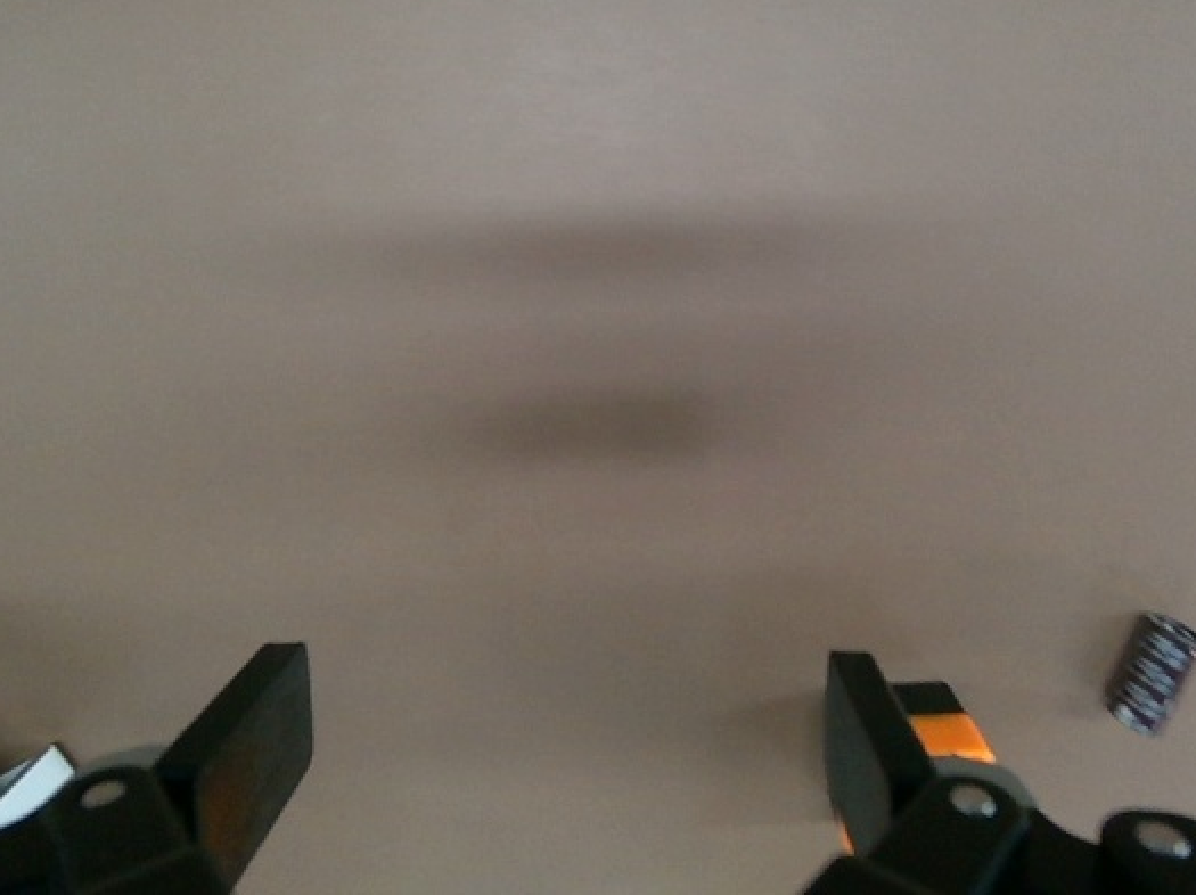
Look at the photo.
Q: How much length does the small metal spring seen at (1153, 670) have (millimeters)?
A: Estimated 66 millimeters.
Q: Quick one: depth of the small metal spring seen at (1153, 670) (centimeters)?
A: Depth: 49 centimeters.
